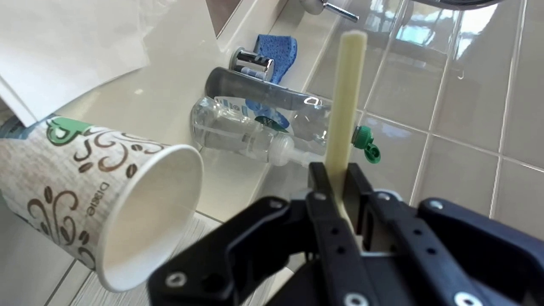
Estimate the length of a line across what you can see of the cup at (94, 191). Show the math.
True size ≈ 7.3 cm
Edges: (79, 260), (108, 128)
Apparent size = √((108 − 79)² + (260 − 128)²) = 135 px
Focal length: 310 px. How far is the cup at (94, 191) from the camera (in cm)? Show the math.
Distance from the camera = focal length × true size / apparent size = 310 × 7.3 / 135 = 16.8 cm
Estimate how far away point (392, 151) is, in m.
0.46
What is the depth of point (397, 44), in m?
0.53
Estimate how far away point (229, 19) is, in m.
0.43
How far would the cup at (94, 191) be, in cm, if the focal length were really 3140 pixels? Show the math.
Distance from the camera = focal length × true size / apparent size = 3140 × 7.3 / 135 = 169.8 cm
